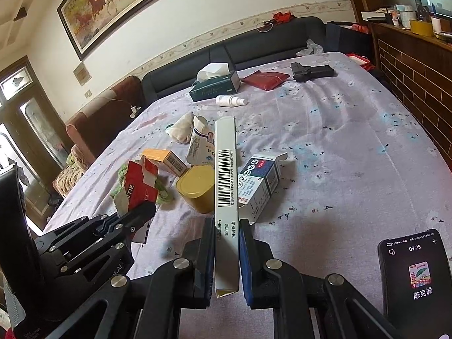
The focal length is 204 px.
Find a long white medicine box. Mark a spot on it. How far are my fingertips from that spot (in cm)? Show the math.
Where the fingertips would meet: pixel (225, 227), depth ≈ 12.9 cm
Long white medicine box: pixel (226, 181), depth ≈ 12.1 cm
Ahead = object depth - fingertip depth = 12.1 - 12.9 = -0.8 cm
Right of the fingertips ≈ 0.1 cm
Down from the fingertips ≈ -3.0 cm
Straight-line distance = sqrt(ahead^2 + right^2 + down^2) = sqrt((-0.8)^2 + 0.1^2 + (-3.0)^2) = 3.1 cm
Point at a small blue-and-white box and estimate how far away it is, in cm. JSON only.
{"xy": [261, 185], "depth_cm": 21.7}
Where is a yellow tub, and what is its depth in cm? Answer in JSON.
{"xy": [196, 188], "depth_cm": 25.8}
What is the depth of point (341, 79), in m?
0.398
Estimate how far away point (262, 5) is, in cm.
126.5
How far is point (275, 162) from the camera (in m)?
0.237
